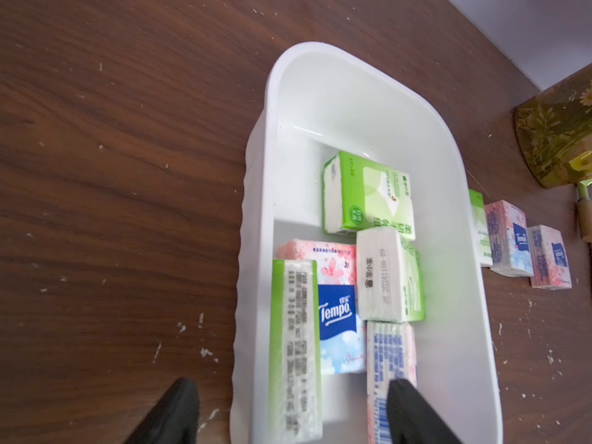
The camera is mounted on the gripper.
Input: I'd like the distance from the camera to the green packet at (365,191).
Output: 0.204 metres
Input: Is the green packet at (365,191) to the gripper's left or to its right?
Output: right
Input: I need to line up with the white storage box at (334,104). How far sideways?
Output: right 0.025 metres
Input: Looking at this photo, what's the depth of the white storage box?
Output: 0.205 metres
